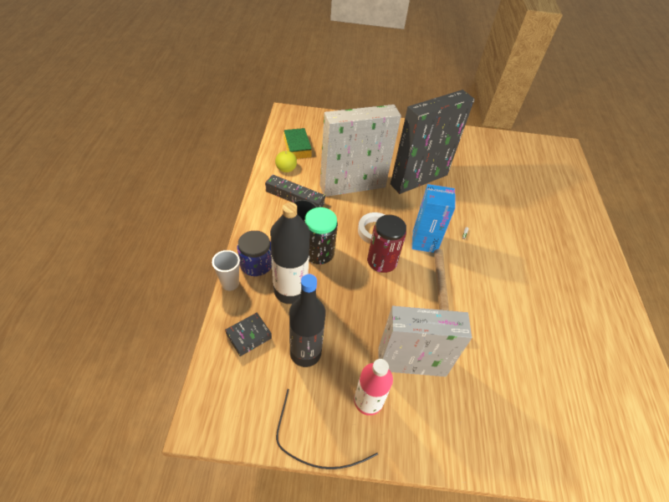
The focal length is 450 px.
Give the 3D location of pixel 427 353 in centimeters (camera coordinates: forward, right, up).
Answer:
(96.7, 20.2, -22.1)

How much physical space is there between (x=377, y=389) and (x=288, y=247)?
346 mm

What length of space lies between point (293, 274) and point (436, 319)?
341mm

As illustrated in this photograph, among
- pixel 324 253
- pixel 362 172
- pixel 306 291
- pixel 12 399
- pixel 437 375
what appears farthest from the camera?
pixel 12 399

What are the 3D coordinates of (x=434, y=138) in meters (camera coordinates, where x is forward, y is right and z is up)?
(1.312, 0.293, 0.330)

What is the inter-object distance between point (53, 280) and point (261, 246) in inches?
48.46

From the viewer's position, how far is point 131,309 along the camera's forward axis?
180.6 cm

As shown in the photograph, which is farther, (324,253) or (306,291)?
(324,253)

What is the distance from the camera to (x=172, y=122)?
2.573 metres

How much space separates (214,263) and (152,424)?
0.786 meters

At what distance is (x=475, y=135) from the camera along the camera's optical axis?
165.4 cm

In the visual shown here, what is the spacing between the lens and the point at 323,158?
1.325m

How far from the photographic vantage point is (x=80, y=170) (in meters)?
2.280

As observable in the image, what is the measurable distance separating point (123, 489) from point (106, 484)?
57 millimetres

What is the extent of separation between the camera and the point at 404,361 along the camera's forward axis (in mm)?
1002

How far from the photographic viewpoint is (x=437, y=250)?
1.265 metres

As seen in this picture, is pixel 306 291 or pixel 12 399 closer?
pixel 306 291

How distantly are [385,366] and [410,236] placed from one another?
54.7cm

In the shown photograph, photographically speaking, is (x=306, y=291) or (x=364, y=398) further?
(x=364, y=398)

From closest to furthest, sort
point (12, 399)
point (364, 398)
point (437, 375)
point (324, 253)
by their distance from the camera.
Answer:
1. point (364, 398)
2. point (437, 375)
3. point (324, 253)
4. point (12, 399)

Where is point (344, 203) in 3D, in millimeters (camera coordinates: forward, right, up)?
(1388, 30, 147)

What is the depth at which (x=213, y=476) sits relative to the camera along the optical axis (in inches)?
57.15

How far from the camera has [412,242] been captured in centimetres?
129.5
